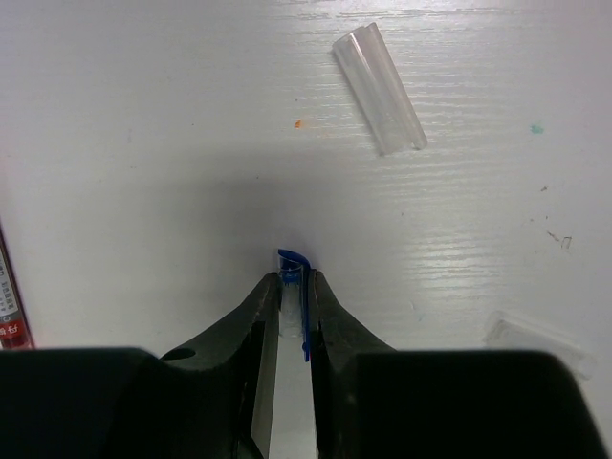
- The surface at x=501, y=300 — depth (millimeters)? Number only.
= 149
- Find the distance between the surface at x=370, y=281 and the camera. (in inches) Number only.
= 5.9
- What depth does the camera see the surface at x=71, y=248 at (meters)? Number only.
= 0.153
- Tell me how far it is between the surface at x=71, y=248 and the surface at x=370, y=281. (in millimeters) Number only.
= 122
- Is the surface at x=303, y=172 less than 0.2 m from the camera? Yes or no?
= Yes
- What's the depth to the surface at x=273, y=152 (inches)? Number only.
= 5.3
